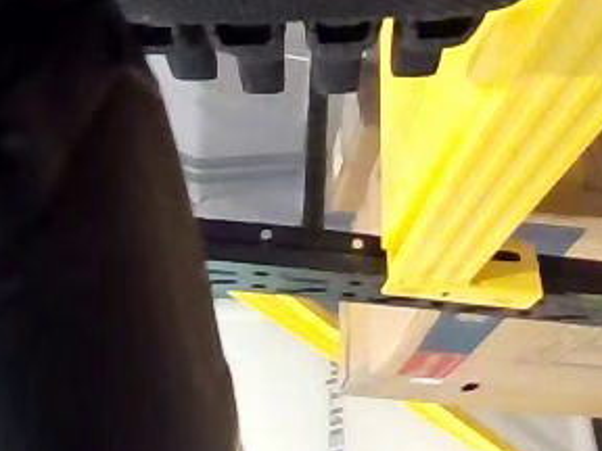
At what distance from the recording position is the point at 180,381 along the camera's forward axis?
69 millimetres

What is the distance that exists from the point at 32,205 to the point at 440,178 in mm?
224

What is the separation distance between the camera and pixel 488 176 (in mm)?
236

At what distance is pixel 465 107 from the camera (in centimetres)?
23.0

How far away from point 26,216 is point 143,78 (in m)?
0.023

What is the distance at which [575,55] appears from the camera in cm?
17.3

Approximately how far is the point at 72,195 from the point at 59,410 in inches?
0.71

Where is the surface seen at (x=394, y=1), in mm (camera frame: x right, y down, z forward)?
(11, -26, 73)

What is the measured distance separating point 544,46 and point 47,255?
156 millimetres

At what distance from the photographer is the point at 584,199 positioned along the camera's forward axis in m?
0.524

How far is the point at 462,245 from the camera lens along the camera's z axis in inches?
12.14

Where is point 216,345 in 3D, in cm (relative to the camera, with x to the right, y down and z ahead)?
(-1.1, 1.5, 8.1)

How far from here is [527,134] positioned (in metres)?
0.210

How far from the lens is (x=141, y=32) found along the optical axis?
0.330 ft

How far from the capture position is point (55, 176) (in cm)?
5.1

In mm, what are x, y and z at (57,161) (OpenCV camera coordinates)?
(-20, -5, 51)
